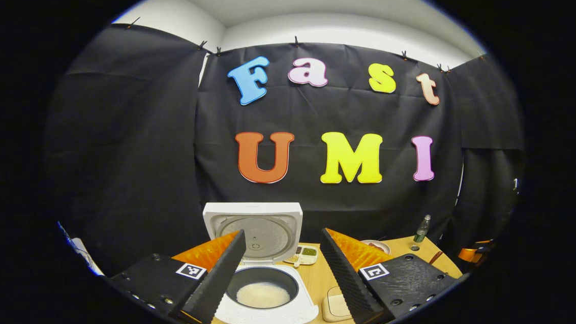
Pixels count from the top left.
How far back from the lens is pixel [246, 97]?
Answer:
823 mm
From the camera, how far is pixel [246, 53]?
Answer:
807 mm
Please give distance of pixel [365, 94] from pixel [394, 108].
Answer:
188 mm
Is the separation between pixel [228, 248] and the camera under 200 mm? Return a boolean.
Answer:
true
Less than 370 mm from the camera: is that where pixel [365, 94] is? Return a boolean.
Answer:
false
